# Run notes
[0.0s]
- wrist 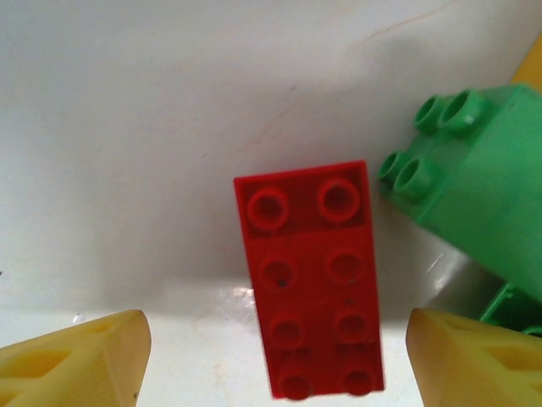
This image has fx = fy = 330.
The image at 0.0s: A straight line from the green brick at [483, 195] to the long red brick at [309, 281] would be 0.042 m long.
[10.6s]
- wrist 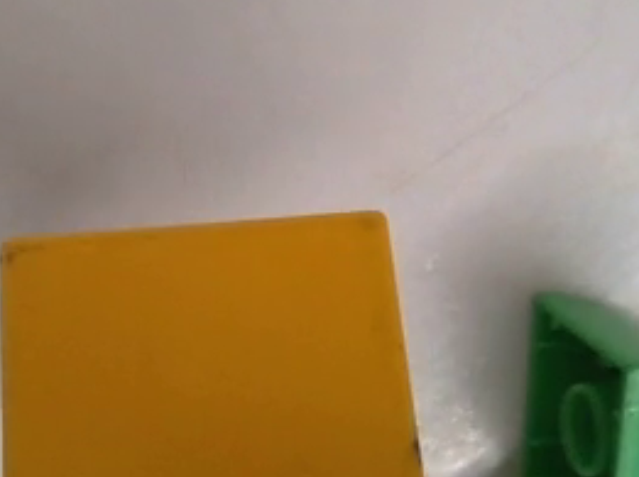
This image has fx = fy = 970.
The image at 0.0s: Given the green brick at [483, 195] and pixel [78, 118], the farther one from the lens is pixel [78, 118].
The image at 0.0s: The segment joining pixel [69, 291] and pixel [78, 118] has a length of 0.057 m.
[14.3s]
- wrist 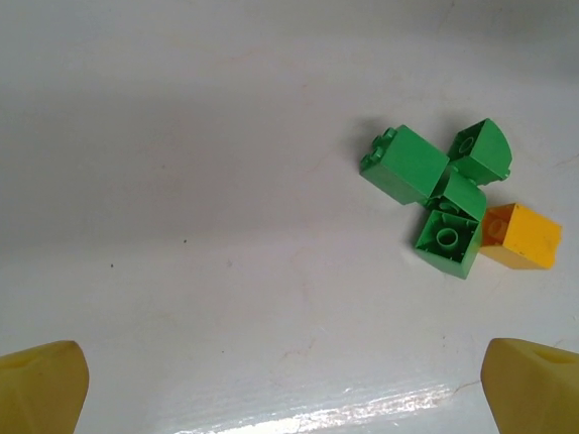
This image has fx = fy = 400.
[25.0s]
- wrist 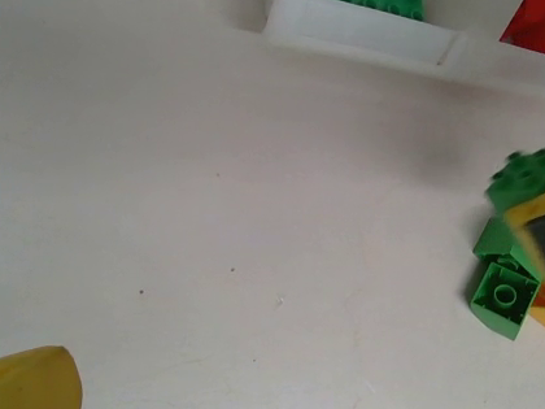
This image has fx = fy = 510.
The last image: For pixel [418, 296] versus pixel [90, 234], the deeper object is pixel [418, 296].
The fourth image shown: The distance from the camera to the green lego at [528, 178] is 0.233 m.
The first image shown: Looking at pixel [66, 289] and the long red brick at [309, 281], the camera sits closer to the long red brick at [309, 281].
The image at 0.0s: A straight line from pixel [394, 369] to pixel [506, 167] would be 0.078 m long.
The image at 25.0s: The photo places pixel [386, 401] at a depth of 0.286 m.
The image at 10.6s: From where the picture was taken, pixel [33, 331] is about 0.071 m away.
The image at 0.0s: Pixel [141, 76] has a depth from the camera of 0.094 m.
